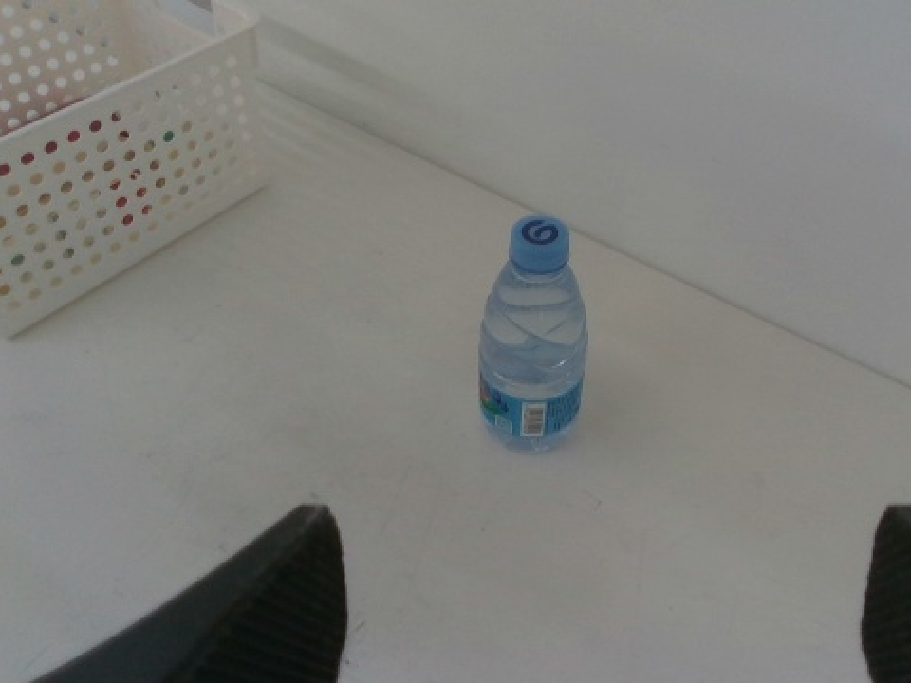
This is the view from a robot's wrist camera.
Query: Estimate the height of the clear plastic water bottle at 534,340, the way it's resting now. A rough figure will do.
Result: 17 centimeters
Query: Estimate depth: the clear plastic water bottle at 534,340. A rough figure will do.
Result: 47 centimeters
